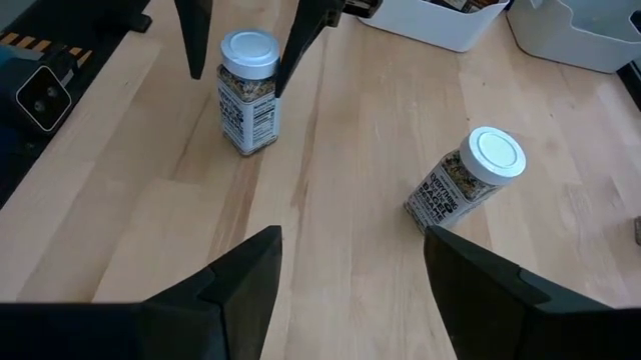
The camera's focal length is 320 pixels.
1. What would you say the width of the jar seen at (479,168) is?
about 4.6 centimeters
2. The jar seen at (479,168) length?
about 10.9 centimeters
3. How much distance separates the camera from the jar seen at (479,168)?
about 22.7 centimeters
